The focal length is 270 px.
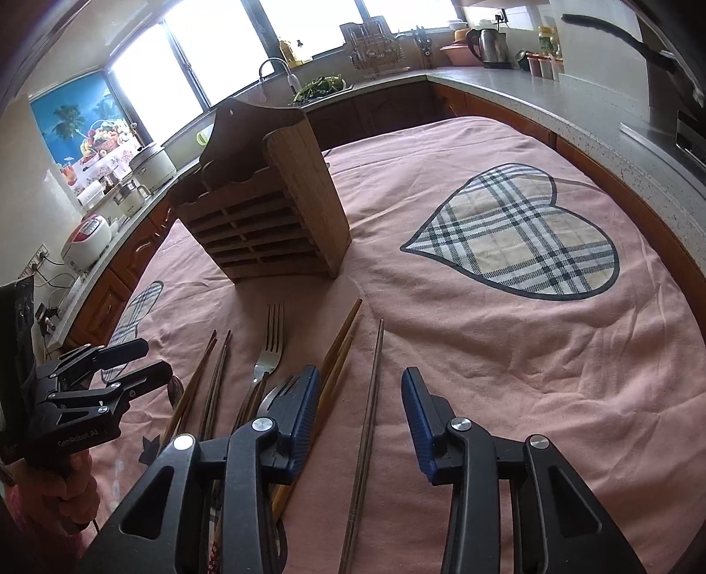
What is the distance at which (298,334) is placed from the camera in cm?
21.7

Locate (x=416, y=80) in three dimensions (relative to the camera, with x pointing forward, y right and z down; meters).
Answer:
(0.875, 0.253, -0.974)

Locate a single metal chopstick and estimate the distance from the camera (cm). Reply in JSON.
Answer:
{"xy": [369, 420], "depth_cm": 15.2}

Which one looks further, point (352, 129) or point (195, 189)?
point (352, 129)

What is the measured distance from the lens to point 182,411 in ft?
0.638

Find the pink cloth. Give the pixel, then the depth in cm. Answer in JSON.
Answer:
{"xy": [441, 353], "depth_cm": 16.5}

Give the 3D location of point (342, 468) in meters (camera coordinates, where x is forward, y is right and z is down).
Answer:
(0.137, -0.010, 0.096)

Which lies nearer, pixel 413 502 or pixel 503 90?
pixel 413 502

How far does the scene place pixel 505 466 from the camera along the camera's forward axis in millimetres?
64

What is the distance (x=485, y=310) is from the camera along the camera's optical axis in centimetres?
17.1

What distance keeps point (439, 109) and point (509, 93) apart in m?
0.684

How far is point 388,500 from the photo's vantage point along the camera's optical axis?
0.117m

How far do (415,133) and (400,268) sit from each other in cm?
36.4

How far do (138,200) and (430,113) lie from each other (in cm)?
163.3

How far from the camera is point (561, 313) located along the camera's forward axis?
5.66 inches

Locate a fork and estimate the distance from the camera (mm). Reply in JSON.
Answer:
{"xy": [269, 349], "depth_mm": 213}

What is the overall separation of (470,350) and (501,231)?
0.391ft

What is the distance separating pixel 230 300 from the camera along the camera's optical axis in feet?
0.910

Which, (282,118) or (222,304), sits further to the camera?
(222,304)

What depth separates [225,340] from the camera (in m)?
0.240
